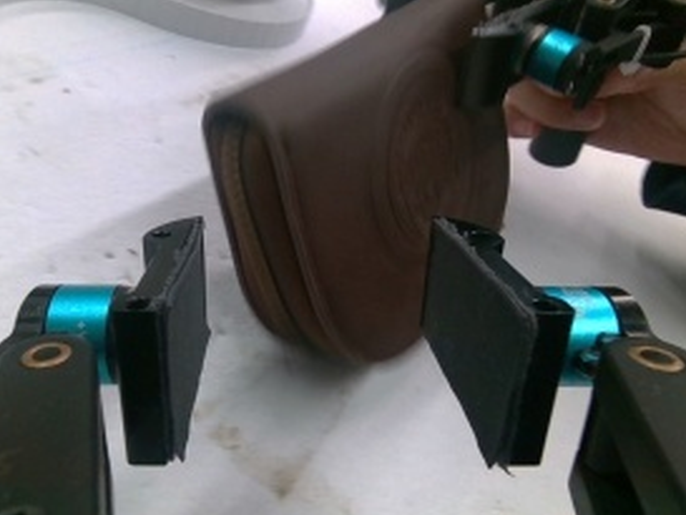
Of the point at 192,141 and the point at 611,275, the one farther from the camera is the point at 611,275.
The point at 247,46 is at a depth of 27.9 centimeters.
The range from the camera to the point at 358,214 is 14.5 centimeters.
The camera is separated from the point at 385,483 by 14.7 centimeters.
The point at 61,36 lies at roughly 21.0 centimeters from the camera.
